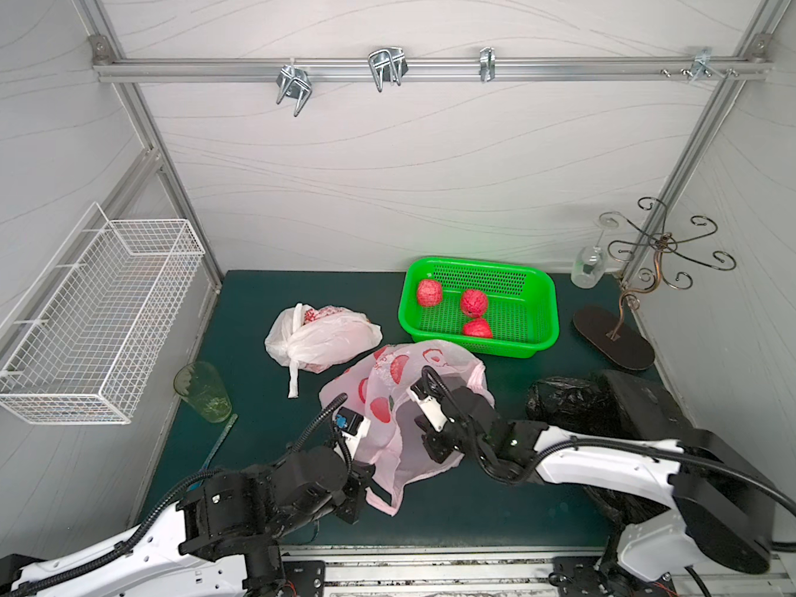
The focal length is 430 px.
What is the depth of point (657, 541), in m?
0.560
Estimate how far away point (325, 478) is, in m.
0.489
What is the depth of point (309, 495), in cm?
48.6
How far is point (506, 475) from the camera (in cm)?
61.3
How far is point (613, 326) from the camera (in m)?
1.061
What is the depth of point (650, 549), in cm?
57.7
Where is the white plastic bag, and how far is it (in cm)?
(316, 341), 94.8 cm
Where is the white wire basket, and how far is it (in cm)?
(124, 284), 77.9 cm
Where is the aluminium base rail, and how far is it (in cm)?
(392, 573), 76.7 cm
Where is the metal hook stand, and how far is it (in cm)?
(665, 246), 85.8 cm
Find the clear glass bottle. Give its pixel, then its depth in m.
(589, 268), 0.976 m
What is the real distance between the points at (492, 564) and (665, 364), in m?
0.693
